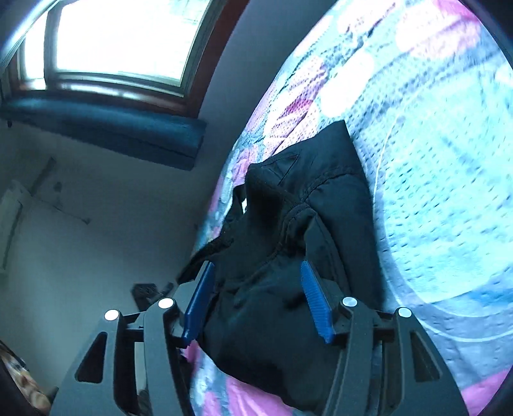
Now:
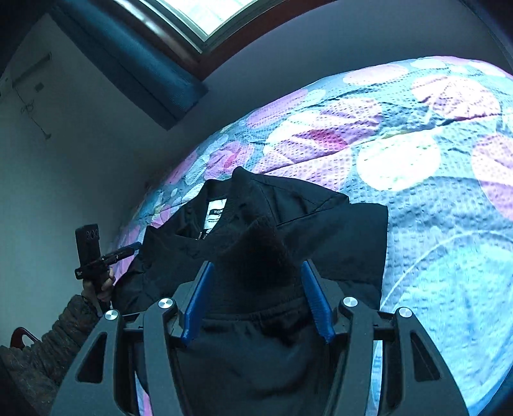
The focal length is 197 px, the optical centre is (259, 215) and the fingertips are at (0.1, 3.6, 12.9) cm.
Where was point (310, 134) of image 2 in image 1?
[287, 110]
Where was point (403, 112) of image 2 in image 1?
[336, 50]
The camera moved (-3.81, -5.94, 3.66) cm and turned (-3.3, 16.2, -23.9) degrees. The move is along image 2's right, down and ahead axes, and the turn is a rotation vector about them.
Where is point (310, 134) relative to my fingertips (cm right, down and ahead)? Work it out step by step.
Same point in image 1: (287, 110)
Lens distortion: too large to triangulate
Depth ≈ 27.2 cm
Right of the camera ≈ 7.7 cm
Down from the camera ≈ -12.2 cm
Offset = (right, down, depth) - fingertips = (7.7, -12.2, 27.2) - (0.1, 3.6, 12.9) = (7.6, -15.8, 14.3) cm
If I closed now, would that point be between the fingertips? no
